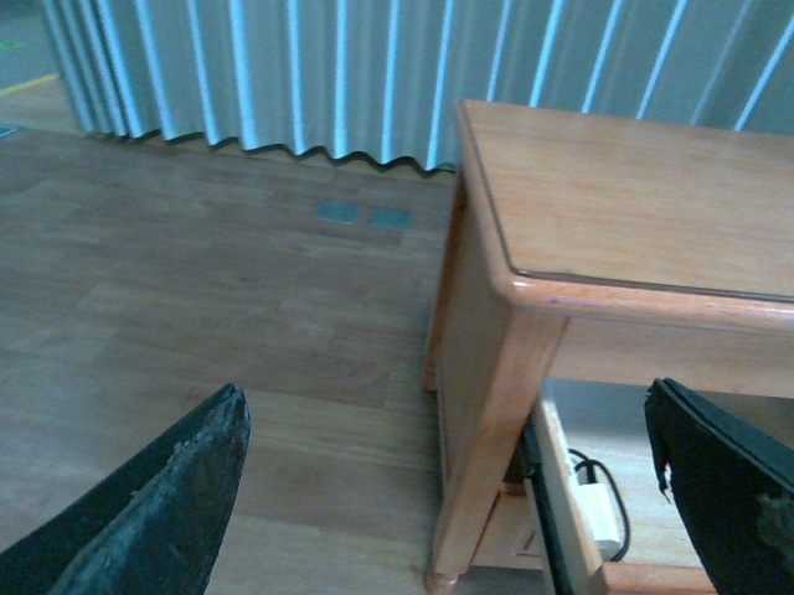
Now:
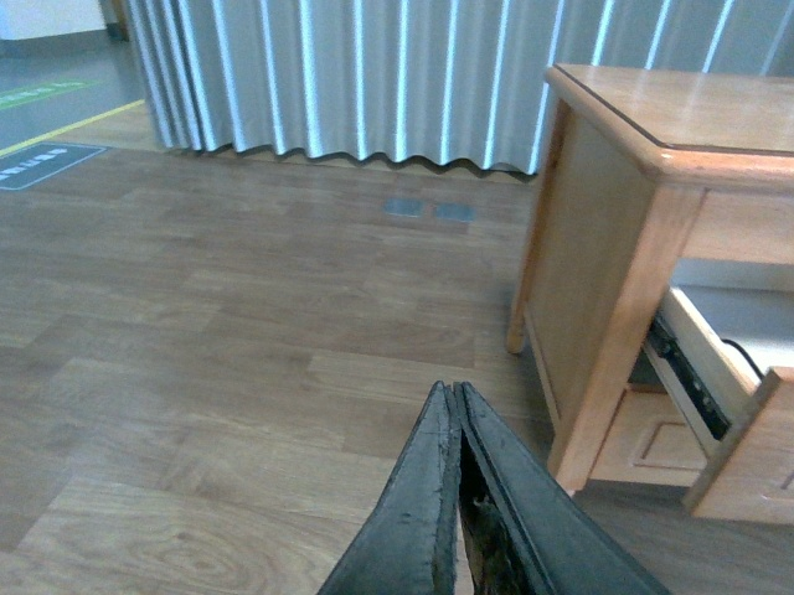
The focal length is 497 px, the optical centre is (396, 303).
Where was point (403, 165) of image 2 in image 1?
[344, 161]
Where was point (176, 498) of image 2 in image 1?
hidden
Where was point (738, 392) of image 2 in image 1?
[582, 563]
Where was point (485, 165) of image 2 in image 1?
[428, 166]
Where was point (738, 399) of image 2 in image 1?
[581, 572]
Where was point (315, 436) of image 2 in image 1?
hidden
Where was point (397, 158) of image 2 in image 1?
[337, 154]
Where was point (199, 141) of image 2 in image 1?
[122, 127]
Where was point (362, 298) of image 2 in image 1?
[277, 321]
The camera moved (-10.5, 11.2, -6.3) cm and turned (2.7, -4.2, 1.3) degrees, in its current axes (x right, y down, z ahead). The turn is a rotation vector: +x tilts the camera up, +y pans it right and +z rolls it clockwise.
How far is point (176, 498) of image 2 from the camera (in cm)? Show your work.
Same point in image 1: hidden, so can't triangulate
Depth by eye ≈ 71.2 cm
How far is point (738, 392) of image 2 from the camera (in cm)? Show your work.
Same point in image 1: (582, 563)
Lens distortion: small
Corrected for the turn = (582, 563) rotated by (-2.7, 4.2, -1.3) degrees = (637, 598)
Disparity in y = 598 - 392 = 206 px
Pixels from centre = 598 - 303 = 295 px
Depth = (focal length · move down - pixels from centre · move ahead) / disparity = (497 · 11.2 - 295 · (-6.3)) / 206 = (5566.4 - (-1858.5)) / 206 = 7424.9 / 206 = 36.0 cm
